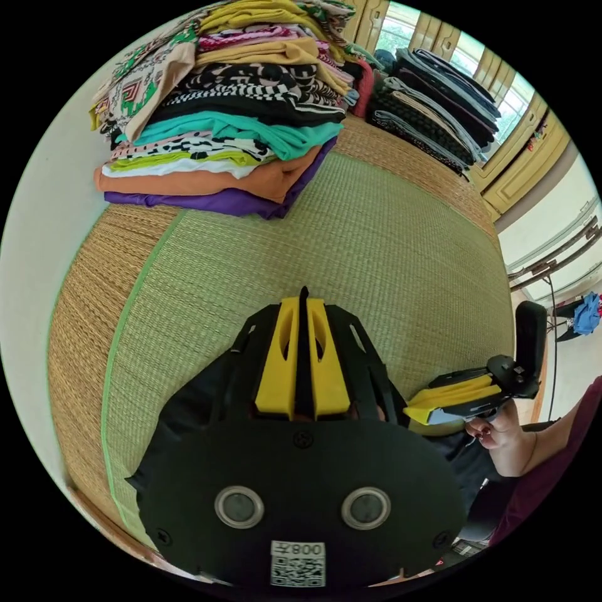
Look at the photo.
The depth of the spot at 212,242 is 278 millimetres.
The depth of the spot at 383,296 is 289 millimetres.
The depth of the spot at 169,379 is 210 millimetres.
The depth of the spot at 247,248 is 283 millimetres.
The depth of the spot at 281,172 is 260 millimetres.
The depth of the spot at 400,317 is 282 millimetres.
